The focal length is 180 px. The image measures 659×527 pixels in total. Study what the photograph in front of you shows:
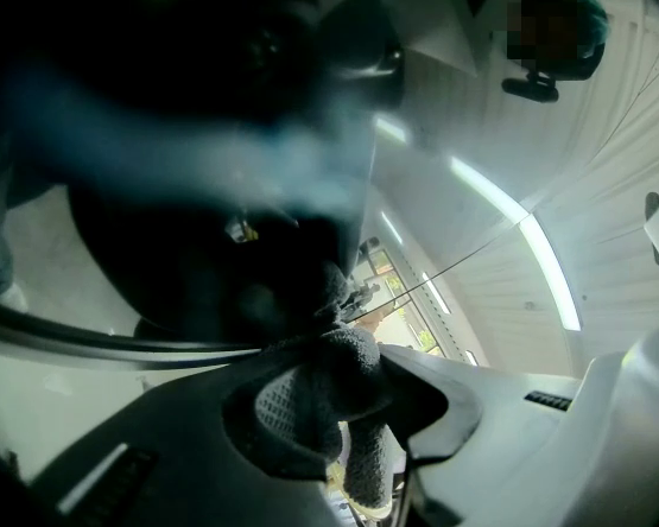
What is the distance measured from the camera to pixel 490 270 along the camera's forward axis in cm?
223.0

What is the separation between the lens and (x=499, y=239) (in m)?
1.802

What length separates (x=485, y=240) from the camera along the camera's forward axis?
2.047m

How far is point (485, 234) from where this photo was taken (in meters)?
1.988

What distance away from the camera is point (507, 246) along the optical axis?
67.99 inches
